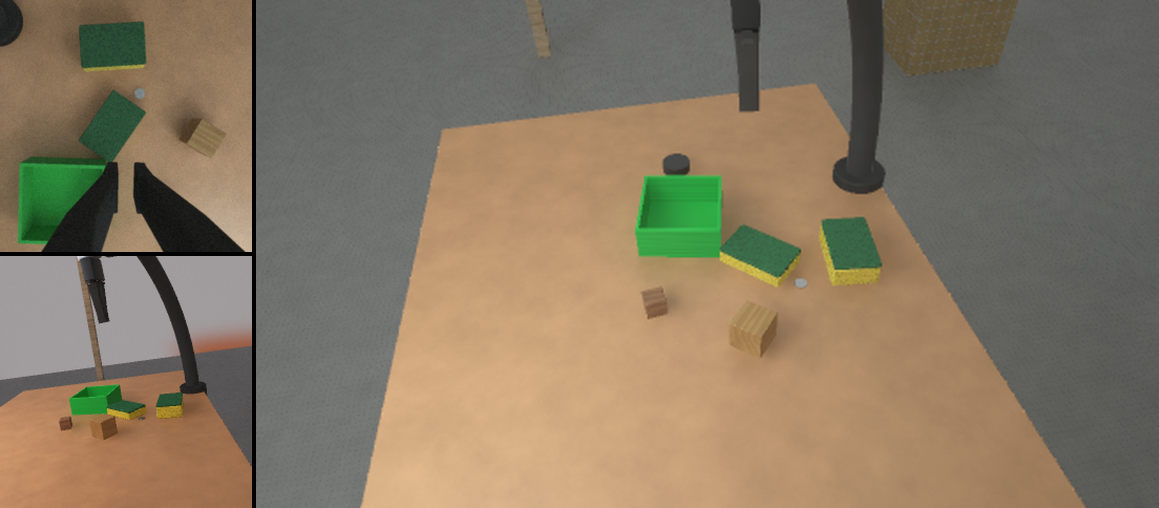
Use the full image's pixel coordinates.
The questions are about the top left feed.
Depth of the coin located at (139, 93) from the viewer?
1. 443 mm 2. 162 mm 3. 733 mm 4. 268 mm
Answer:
1
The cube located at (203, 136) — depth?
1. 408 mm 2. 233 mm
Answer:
1
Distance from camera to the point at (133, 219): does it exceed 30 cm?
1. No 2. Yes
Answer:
2
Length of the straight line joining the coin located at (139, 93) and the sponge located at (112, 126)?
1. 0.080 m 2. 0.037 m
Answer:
1
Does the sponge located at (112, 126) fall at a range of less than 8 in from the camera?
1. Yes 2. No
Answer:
2
